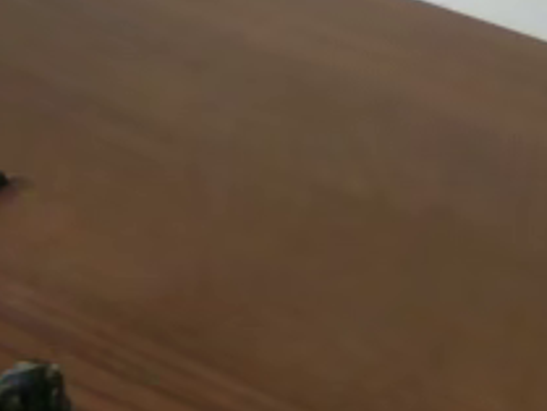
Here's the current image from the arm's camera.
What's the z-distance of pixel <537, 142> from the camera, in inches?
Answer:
19.0 in
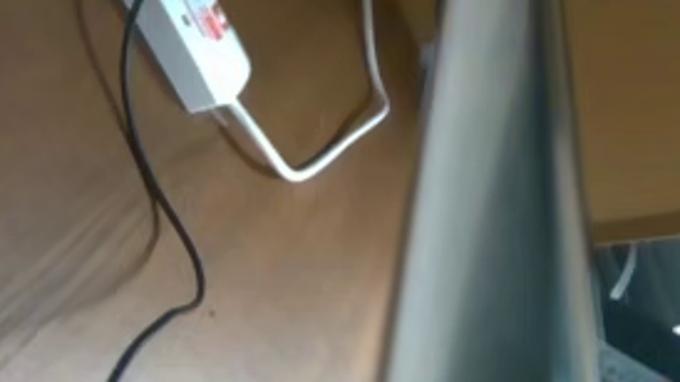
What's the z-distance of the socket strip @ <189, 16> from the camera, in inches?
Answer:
21.4 in
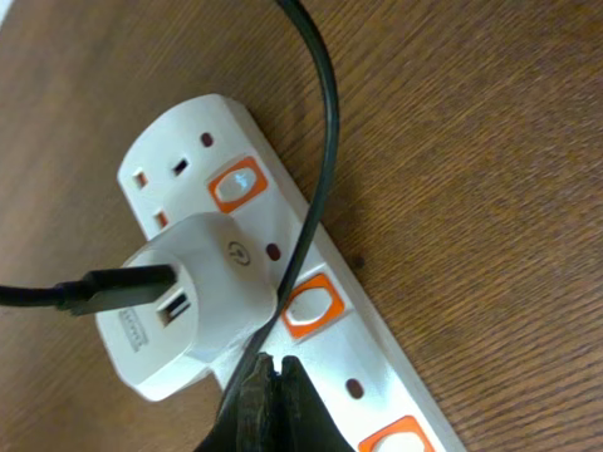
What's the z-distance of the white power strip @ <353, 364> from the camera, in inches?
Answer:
5.4 in
